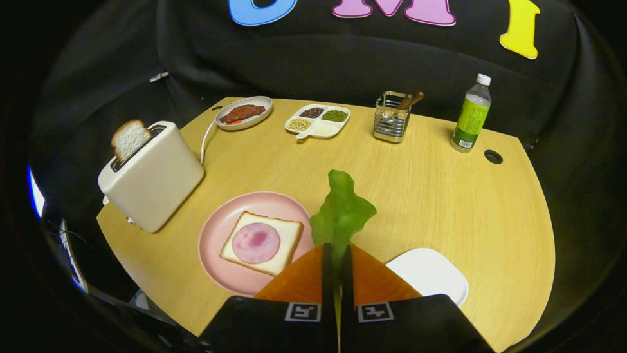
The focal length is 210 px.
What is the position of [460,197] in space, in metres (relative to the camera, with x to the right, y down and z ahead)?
(0.278, 0.051, 0.331)

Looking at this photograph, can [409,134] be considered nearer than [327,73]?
Yes

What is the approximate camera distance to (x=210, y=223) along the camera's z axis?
34.7 cm

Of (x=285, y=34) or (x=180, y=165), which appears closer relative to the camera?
(x=180, y=165)

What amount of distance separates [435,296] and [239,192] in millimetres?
419

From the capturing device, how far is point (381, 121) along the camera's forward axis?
0.462 meters

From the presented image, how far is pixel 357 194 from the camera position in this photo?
1.253 ft

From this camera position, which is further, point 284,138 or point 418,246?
point 284,138

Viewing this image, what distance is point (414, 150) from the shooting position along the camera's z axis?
1.467 feet

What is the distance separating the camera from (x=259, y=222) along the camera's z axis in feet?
1.114

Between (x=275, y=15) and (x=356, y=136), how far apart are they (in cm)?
54.6

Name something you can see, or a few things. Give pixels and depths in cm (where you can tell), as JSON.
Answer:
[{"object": "leafy greens", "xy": [341, 211]}, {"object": "slice", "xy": [130, 138]}, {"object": "pink plate", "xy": [225, 234], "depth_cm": 34.2}, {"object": "white tray", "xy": [431, 272], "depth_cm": 23.9}, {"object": "toaster", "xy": [151, 179]}, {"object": "bread", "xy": [262, 242], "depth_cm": 31.1}]

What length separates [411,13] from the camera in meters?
0.357

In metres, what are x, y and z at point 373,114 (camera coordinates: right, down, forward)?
(0.178, -0.215, 0.592)

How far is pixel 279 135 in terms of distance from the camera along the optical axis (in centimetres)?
57.0

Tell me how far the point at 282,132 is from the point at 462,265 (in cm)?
55.4

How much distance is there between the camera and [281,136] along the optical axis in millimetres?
566

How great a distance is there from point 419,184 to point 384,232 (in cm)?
13.9
